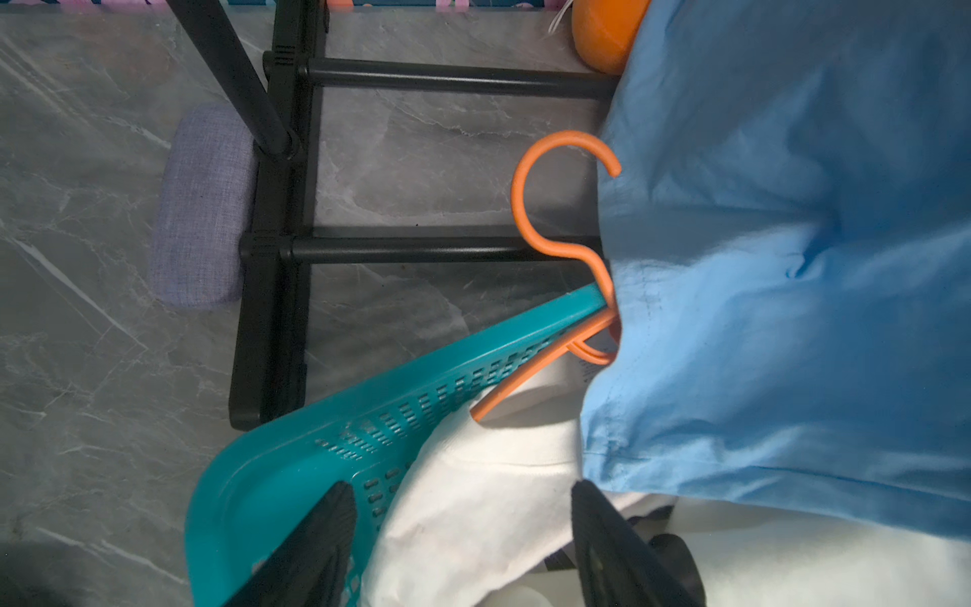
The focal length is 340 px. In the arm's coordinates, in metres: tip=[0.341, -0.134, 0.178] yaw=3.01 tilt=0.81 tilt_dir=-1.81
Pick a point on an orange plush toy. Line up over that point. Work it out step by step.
Orange plush toy: pixel (605, 19)
Where the gripper would land: (450, 467)
Gap right in the image ≈ 0.131 m
Gap up in the image ≈ 0.335 m
Image right, in the arm's axes = (cos(yaw), sin(yaw)) = (cos(3.01), sin(3.01)) = (-0.991, 0.131)
Image up, in the arm's axes = (-sin(yaw), cos(yaw)) = (-0.131, -0.991)
Move = gap right * image right + gap up * image up = 0.131 * (-0.991, 0.131) + 0.335 * (-0.131, -0.991) = (-0.174, -0.315) m
New position = tip + move = (0.341, -0.134) + (-0.174, -0.315) = (0.167, -0.449) m
Length of the move = sqrt((-0.174)^2 + (-0.315)^2) = 0.360 m
Already lined up (within 0.02 m)? 0.360 >= 0.02, so no
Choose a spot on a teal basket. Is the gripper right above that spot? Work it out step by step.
Teal basket: pixel (355, 437)
Where the gripper would land: (450, 467)
Gap right in the image ≈ -0.048 m
Gap up in the image ≈ 0.015 m
Image right, in the arm's axes = (cos(yaw), sin(yaw)) = (cos(3.01), sin(3.01)) = (-0.991, 0.131)
Image up, in the arm's axes = (-sin(yaw), cos(yaw)) = (-0.131, -0.991)
Move = gap right * image right + gap up * image up = -0.048 * (-0.991, 0.131) + 0.015 * (-0.131, -0.991) = (0.046, -0.021) m
New position = tip + move = (0.341, -0.134) + (0.046, -0.021) = (0.387, -0.155) m
Length of the move = sqrt(0.046^2 + (-0.021)^2) = 0.051 m
Lined up (within 0.02 m)? 0.051 >= 0.02, so no
